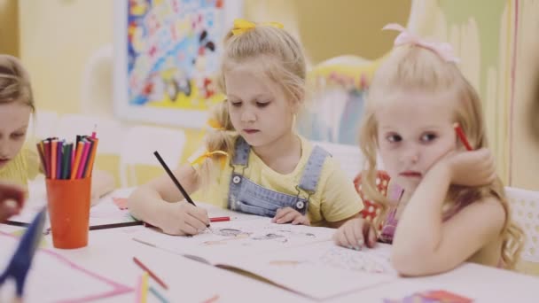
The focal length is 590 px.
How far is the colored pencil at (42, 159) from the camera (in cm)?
93.1
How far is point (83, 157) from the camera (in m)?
0.938
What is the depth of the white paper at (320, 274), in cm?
82.6
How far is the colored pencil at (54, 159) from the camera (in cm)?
92.1
